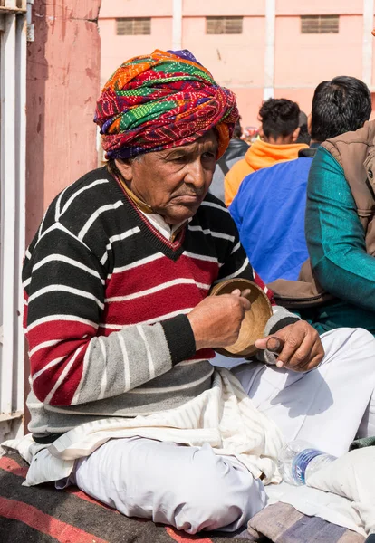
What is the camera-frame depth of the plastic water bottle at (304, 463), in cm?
275.4
